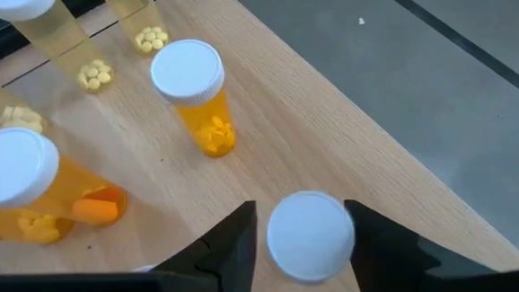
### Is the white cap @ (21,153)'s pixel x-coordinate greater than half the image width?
no

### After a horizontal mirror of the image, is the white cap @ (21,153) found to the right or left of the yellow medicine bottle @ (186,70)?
right

